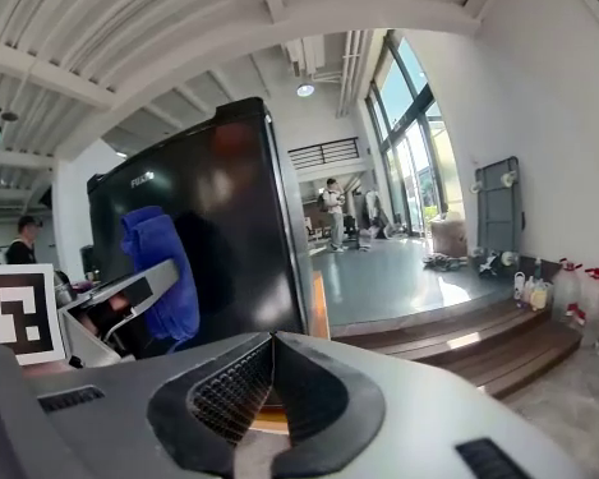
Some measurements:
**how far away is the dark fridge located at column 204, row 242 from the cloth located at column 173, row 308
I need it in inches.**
4 in

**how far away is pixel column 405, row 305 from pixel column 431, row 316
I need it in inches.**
9 in

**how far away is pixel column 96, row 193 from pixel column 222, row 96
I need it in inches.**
293 in

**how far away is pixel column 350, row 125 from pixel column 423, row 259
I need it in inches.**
201 in

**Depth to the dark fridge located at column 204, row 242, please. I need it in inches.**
9 in

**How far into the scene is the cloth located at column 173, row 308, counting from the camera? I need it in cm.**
18 cm

